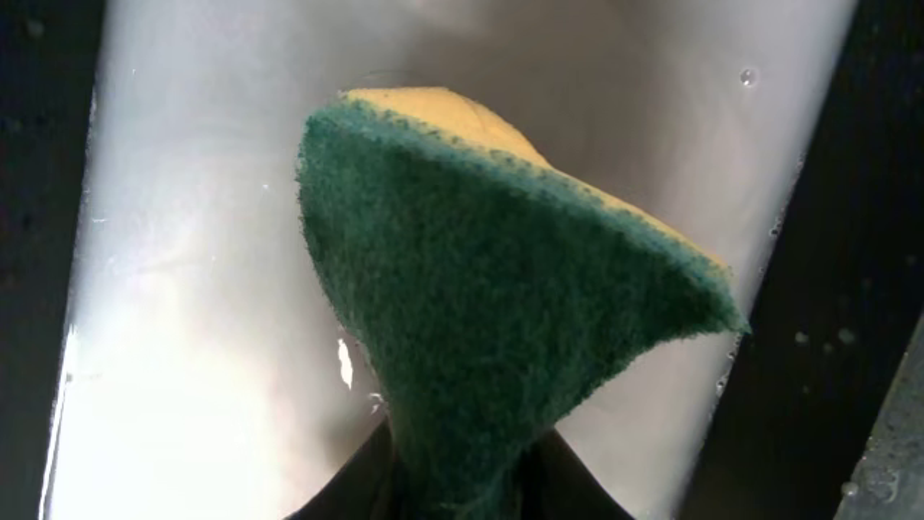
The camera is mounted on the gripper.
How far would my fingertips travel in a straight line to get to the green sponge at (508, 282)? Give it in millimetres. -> 46 mm.
